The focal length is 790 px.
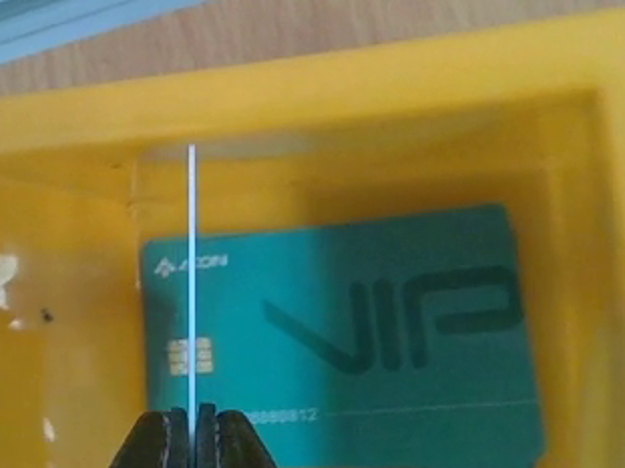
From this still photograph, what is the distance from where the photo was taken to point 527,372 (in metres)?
0.18

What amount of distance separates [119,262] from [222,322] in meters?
0.03

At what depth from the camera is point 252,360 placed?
7.27 inches

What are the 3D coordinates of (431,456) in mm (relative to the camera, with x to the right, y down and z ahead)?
(25, 47, 178)

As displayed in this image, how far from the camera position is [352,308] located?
182 millimetres

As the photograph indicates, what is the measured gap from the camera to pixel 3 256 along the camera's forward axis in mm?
141

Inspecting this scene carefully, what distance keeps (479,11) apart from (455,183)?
0.04m

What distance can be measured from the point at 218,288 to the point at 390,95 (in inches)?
3.46

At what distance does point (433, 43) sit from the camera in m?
0.11

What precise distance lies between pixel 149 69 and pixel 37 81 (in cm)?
3.4

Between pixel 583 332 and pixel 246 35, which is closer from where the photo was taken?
pixel 583 332

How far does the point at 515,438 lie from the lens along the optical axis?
176 mm

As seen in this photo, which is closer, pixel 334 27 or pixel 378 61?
pixel 378 61

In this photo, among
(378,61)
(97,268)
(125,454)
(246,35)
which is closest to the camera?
(125,454)

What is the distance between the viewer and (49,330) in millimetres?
157

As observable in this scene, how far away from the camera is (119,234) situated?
18.3cm

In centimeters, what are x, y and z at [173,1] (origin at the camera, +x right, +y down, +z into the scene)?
(-3.7, -6.2, 20.4)

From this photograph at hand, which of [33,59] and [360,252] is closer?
[360,252]

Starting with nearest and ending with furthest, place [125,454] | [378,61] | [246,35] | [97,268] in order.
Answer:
[125,454] < [378,61] < [97,268] < [246,35]

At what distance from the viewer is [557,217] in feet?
0.58

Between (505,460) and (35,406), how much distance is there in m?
0.10

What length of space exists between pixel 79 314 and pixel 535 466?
0.332 ft

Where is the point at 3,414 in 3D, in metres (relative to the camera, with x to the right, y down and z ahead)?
(-0.057, 0.034, 0.142)
